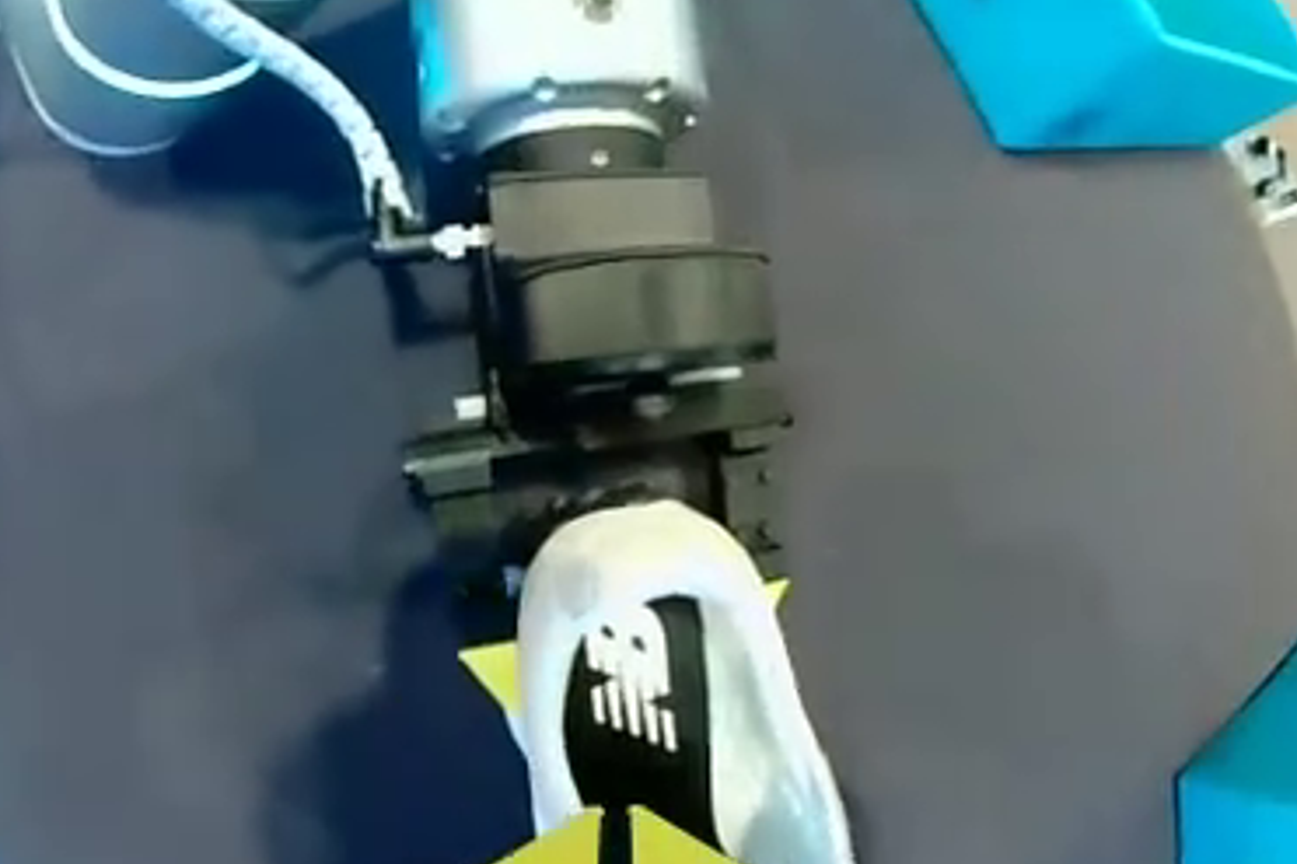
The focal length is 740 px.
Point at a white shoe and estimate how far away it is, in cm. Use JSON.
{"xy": [704, 732], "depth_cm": 26.3}
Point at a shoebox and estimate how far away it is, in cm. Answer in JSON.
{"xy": [1102, 15], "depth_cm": 23.1}
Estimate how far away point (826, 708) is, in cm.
31.5
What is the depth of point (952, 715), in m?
0.328
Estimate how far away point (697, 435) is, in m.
0.244
